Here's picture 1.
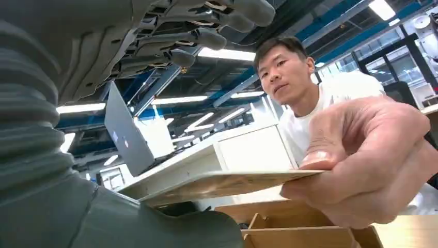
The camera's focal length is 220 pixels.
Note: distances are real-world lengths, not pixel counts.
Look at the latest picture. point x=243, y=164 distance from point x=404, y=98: 730 mm
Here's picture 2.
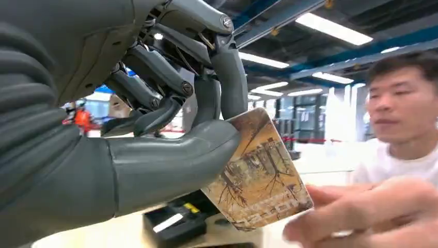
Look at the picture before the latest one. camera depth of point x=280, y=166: 454 mm
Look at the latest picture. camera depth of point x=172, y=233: 562 mm
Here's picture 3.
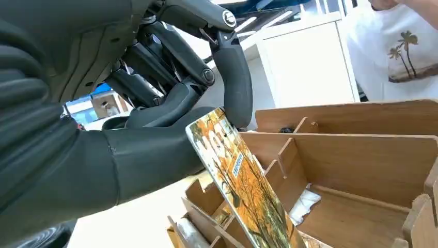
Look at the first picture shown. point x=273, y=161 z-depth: 444 mm
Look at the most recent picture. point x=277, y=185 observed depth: 187 mm
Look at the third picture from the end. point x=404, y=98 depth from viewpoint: 778 mm
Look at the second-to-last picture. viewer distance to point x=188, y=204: 719 mm
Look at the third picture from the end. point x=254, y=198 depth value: 398 mm
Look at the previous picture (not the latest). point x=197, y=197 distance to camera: 714 mm
